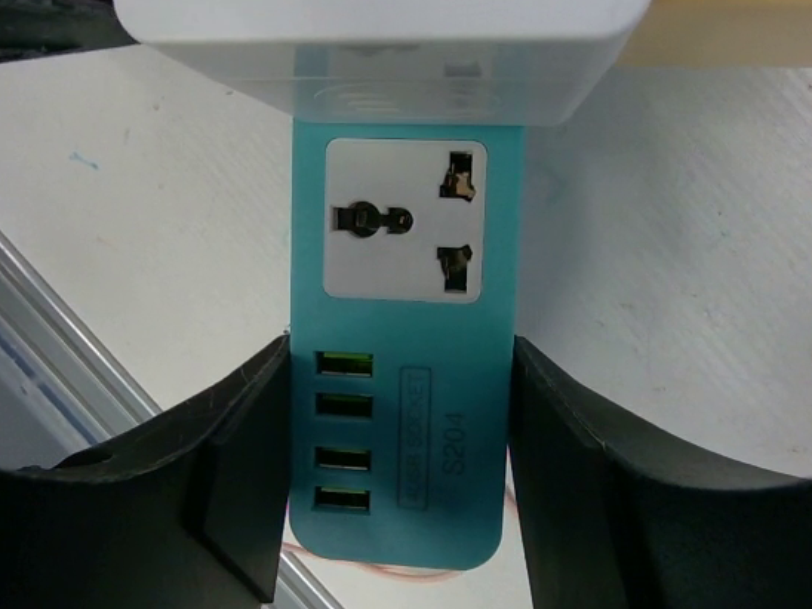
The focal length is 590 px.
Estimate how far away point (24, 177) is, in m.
0.268
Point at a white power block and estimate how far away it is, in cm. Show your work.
Location: (341, 17)
Opposite edges: (120, 18), (639, 18)
Apparent size = 639 − 120 = 519 px
True size ≈ 5.5 cm
Distance from the camera = focal length × true size / apparent size = 590 × 5.5 / 519 = 6.3 cm
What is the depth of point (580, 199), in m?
0.170
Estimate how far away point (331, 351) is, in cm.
12.8
